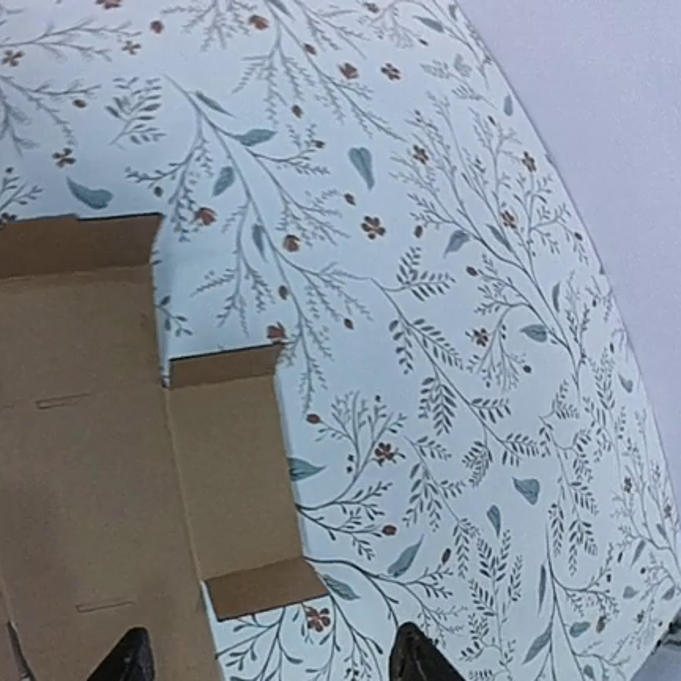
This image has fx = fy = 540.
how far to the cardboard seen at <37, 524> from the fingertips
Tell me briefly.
About 7.5 inches.

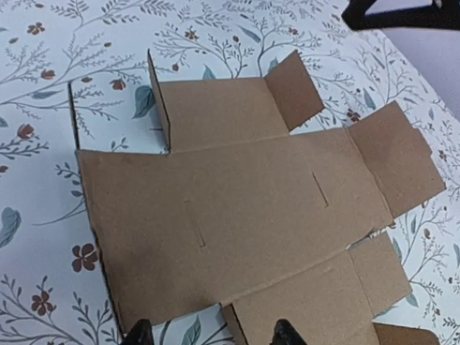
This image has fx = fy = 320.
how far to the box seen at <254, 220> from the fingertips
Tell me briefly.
About 4.8 inches.

